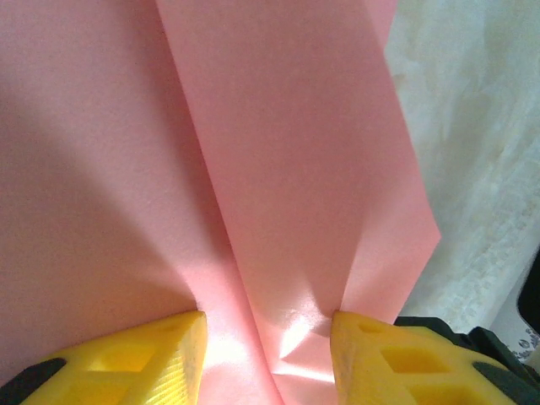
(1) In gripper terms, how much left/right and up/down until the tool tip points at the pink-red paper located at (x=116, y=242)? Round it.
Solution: left: 3 centimeters, then up: 4 centimeters
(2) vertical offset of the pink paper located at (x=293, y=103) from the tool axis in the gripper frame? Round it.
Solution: up: 6 centimeters
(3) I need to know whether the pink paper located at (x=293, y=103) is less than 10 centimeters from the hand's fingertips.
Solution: yes
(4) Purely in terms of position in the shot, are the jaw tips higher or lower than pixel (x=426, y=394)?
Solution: higher
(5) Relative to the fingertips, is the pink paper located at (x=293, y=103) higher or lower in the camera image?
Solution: higher
